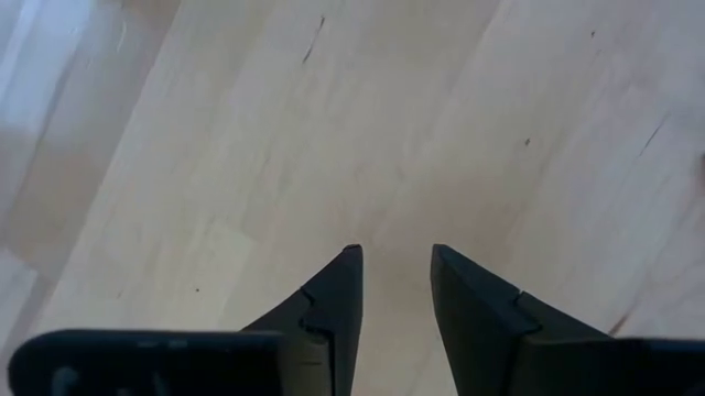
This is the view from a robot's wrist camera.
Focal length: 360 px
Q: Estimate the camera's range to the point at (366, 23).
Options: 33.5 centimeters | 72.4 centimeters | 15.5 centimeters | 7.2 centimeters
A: 15.5 centimeters
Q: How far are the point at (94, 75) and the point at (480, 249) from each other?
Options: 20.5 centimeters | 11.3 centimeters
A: 20.5 centimeters
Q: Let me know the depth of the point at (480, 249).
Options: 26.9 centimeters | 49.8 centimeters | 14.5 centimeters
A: 14.5 centimeters
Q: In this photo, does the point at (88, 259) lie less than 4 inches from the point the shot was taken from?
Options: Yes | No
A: No
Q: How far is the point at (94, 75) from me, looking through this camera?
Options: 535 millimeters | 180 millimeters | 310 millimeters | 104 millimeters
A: 180 millimeters
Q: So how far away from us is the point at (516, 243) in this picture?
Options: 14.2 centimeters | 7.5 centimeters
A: 14.2 centimeters
